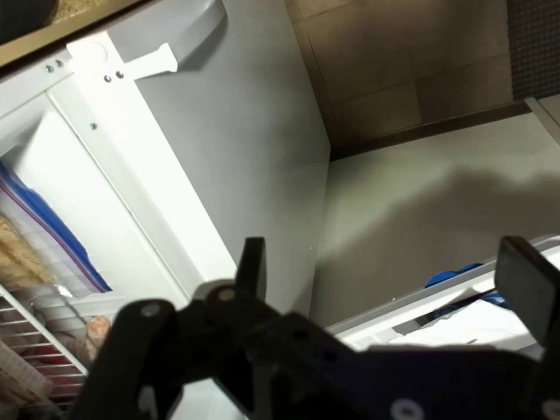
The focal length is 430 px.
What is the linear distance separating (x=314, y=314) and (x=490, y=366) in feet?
3.614

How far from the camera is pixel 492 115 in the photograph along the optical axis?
1.679 meters

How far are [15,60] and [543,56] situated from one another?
171.4cm

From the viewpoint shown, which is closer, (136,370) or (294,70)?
(136,370)

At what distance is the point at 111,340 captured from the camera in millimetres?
99

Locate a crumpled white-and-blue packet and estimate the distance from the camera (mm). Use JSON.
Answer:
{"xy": [476, 326], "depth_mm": 485}

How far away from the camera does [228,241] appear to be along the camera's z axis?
733 mm

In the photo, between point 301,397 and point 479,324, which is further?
point 479,324

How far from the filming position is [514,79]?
162.5 cm

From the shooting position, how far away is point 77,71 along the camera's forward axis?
57.1 centimetres

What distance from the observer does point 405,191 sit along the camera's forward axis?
148.0cm

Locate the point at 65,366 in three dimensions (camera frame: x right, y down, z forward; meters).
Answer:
(-0.344, 0.252, 0.708)

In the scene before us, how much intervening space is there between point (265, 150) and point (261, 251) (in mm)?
880

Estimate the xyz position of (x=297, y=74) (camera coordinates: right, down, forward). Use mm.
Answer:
(61, -473, 1498)

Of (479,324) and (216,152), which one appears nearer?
(479,324)

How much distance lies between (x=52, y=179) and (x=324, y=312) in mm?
764

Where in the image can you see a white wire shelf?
(4, 294)

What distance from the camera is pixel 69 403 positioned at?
2.540 ft

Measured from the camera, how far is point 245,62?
0.998m

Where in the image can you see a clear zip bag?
[39, 233]
